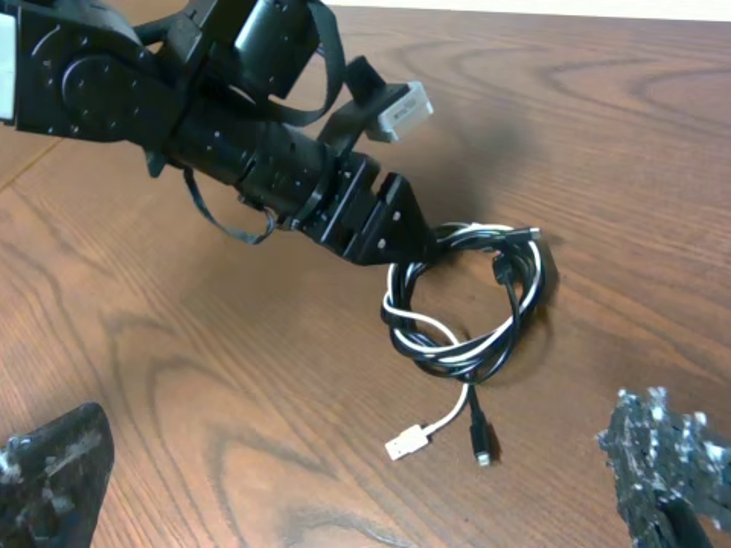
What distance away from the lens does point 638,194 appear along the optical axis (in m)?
0.385

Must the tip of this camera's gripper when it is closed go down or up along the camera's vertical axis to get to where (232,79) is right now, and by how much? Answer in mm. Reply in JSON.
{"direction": "up", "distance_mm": 142}

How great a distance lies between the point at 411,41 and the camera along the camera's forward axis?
630 millimetres

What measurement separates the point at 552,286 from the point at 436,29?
416 millimetres

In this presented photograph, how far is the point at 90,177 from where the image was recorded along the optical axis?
718 millimetres

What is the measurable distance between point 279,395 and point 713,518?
343mm

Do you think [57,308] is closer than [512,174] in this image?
No

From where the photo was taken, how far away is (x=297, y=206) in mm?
317

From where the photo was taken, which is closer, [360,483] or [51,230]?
[360,483]

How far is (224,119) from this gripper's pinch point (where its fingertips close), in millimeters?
233

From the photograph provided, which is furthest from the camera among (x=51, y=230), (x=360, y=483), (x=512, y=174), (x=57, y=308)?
(x=51, y=230)

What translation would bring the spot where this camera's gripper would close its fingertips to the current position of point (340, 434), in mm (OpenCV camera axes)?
(-15, 80, 256)

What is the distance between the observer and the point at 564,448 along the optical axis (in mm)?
298

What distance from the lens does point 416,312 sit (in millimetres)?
388

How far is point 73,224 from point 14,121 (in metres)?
0.499

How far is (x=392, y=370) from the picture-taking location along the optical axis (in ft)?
1.205

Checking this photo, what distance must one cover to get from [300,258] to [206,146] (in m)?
0.202

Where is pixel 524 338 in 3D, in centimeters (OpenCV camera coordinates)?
(11.0, 4.5, 34.8)

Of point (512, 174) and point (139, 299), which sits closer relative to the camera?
point (512, 174)

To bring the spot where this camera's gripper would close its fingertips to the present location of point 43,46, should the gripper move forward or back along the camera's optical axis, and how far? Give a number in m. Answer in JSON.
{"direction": "forward", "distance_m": 0.112}

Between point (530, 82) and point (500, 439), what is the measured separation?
1.191 ft

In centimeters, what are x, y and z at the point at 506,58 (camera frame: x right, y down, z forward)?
(15.3, -23.5, 54.2)

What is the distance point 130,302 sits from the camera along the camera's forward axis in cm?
51.7

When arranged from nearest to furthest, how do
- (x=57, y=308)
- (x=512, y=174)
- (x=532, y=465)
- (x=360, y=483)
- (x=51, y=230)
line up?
(x=532, y=465) → (x=360, y=483) → (x=512, y=174) → (x=57, y=308) → (x=51, y=230)

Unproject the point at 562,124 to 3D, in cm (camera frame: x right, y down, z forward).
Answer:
(18.0, -13.7, 45.5)

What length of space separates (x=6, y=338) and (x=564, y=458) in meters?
0.596

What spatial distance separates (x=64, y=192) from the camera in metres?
0.721
